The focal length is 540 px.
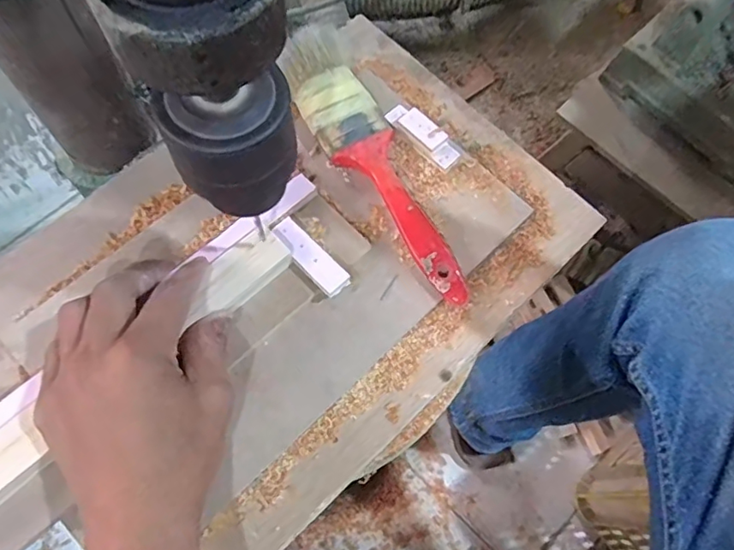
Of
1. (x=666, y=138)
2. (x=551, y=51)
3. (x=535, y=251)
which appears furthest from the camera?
(x=551, y=51)

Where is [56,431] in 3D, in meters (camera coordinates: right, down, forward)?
(-0.145, 0.074, 0.253)

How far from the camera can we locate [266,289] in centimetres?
32.7

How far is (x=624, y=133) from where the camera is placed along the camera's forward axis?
0.69 meters

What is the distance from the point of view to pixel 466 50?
105.7 centimetres

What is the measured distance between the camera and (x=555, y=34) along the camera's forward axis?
3.527 feet

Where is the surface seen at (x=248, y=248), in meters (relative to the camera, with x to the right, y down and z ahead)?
(-0.069, -0.015, 0.318)

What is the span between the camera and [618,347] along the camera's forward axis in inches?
15.25

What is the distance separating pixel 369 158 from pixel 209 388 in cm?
18.2

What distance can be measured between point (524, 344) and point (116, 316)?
41.7 cm

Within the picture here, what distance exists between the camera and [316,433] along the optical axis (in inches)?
12.08

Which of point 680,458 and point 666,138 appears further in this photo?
point 666,138

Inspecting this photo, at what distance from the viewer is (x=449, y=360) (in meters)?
0.33

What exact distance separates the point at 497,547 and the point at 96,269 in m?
0.64

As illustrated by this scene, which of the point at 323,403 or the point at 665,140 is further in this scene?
the point at 665,140

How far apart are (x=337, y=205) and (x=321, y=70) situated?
95mm

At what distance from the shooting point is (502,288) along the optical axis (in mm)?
352

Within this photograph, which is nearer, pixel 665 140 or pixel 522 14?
pixel 665 140

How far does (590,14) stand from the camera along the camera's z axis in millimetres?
1092

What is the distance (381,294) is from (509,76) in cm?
83.2

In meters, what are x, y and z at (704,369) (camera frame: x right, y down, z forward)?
(0.200, 0.056, 0.313)

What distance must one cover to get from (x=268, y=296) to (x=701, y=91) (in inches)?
23.89

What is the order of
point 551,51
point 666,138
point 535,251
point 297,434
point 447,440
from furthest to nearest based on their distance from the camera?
point 551,51 → point 447,440 → point 666,138 → point 535,251 → point 297,434
